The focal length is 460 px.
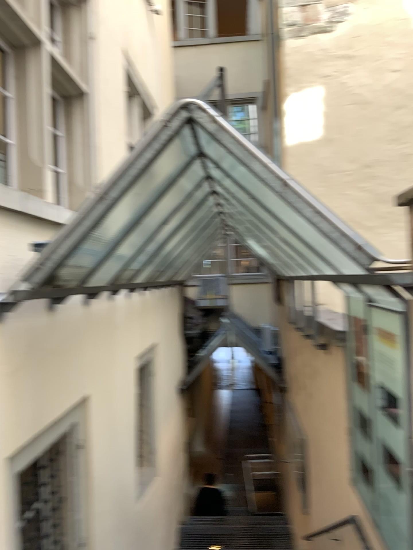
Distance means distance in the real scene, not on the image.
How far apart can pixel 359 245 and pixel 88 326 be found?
7.10 feet

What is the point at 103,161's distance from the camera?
3957mm

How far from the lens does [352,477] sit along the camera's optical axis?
289 cm

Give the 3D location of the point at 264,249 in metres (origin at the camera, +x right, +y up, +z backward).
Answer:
(0.46, 0.20, -3.74)

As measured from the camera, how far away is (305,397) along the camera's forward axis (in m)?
4.40

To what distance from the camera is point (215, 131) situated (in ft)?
6.76

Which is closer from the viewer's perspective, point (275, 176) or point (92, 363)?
point (275, 176)

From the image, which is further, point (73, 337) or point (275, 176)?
point (73, 337)

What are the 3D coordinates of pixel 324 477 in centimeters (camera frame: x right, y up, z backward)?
(95, -164, -371)

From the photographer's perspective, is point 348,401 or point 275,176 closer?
point 275,176

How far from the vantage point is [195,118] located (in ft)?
6.76

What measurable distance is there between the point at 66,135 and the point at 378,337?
9.02 ft

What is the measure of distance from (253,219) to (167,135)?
129 centimetres

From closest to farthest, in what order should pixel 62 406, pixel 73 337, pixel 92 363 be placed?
pixel 62 406, pixel 73 337, pixel 92 363

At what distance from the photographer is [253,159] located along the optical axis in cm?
203

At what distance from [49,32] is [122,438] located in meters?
3.19

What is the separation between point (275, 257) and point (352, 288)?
4.14 feet

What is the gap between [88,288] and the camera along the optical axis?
290 centimetres

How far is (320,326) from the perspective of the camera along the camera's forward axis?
12.0 feet

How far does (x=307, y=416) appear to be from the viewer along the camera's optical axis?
14.1 ft

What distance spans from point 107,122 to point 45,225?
1.81 meters

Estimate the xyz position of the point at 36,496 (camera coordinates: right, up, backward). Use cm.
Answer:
(-113, -148, -306)

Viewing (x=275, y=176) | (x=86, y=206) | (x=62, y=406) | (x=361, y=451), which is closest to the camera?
(x=275, y=176)
